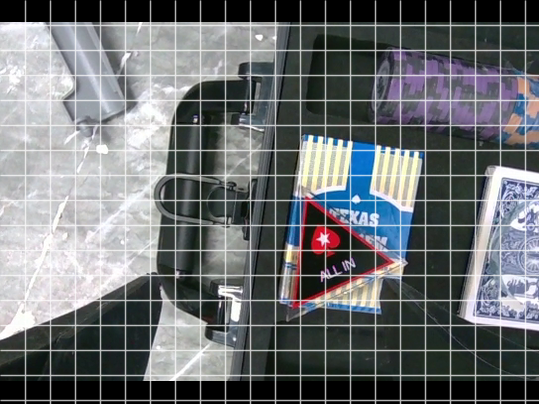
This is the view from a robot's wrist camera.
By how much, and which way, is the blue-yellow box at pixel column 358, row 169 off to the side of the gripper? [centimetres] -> 4.3 centimeters to the right
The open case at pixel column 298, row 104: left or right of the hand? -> right
